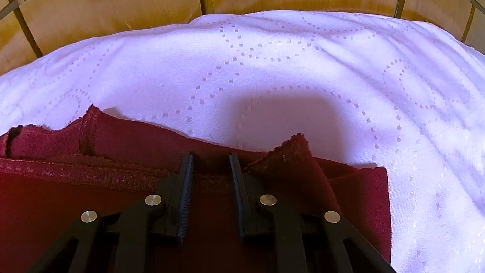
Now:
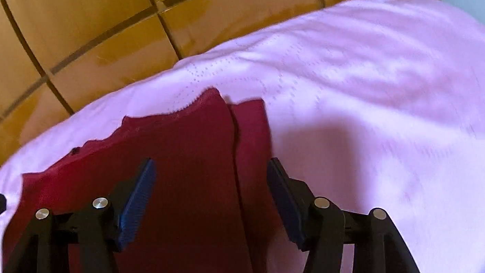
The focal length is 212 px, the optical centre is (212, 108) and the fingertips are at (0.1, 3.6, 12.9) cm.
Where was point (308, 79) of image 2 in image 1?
[423, 133]
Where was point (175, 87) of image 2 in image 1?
[197, 61]
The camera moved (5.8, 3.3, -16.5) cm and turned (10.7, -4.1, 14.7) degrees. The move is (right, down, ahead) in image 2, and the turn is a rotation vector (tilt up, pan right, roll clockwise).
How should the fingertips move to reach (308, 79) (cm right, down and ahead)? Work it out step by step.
Match in image 1: (423, 133)
Lens distortion: too large to triangulate
Depth by eye ≈ 24.8 cm
Right of the camera ≈ 12.1 cm
Down from the camera ≈ -3.7 cm
From the fingertips = (right, down, depth) − fingertips = (12.1, -3.7, 24.8) − (0.1, 3.6, 12.9) = (12.0, -7.3, 11.9) cm
Would the fingertips close on that exact spot? no
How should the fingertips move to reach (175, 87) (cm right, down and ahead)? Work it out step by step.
Match in image 1: (197, 61)
Lens distortion: small
With the camera's turn undone = (197, 61) rotated by (-10.7, 4.1, -14.7) degrees = (206, 104)
Shift in x = 206 − 175 = 31 px
Pixels from centre = 206 − 212 = -6 px
Depth = (focal length × move right − pixels from centre × move ahead) ÷ shift = (212 × 5.8 − (-6) × (-16.5)) ÷ 31 = (1229.6 − 99) ÷ 31 = 1130.6 ÷ 31 = 36.5 cm
Right of the camera ≈ -6.6 cm
Down from the camera ≈ -3.7 cm
From the fingertips = (right, down, depth) − fingertips = (-6.6, -3.7, 36.5) − (0.1, 3.6, 12.9) = (-6.7, -7.3, 23.6) cm
Would the fingertips close on that exact spot? no
